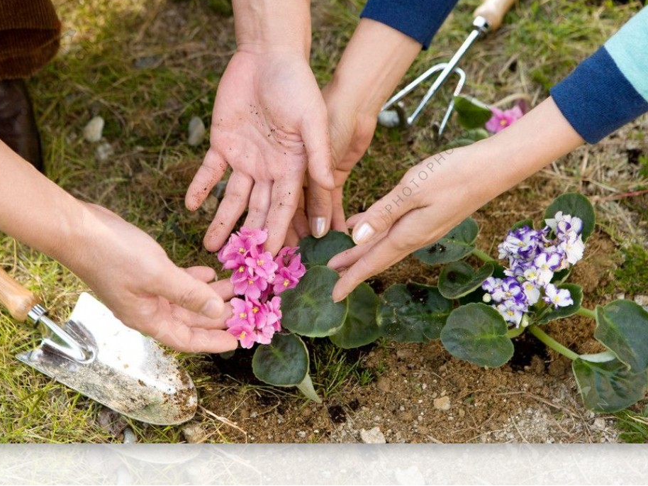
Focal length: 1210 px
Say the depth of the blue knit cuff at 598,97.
About 37.9 inches.
